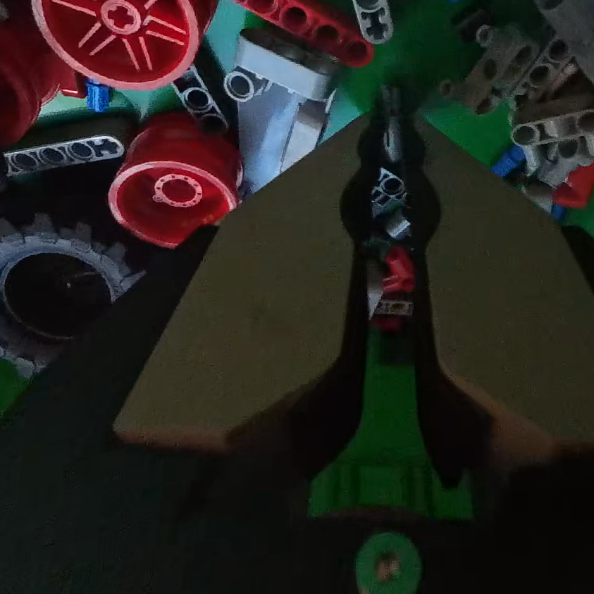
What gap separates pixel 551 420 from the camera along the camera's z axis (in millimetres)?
66

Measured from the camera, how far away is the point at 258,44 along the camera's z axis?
11.9 cm

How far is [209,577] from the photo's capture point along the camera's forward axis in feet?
0.189

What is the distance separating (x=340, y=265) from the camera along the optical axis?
3.49 inches

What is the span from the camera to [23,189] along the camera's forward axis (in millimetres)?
168

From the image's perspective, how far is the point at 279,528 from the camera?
6.0 cm

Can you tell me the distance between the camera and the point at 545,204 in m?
0.149

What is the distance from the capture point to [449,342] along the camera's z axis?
0.076m
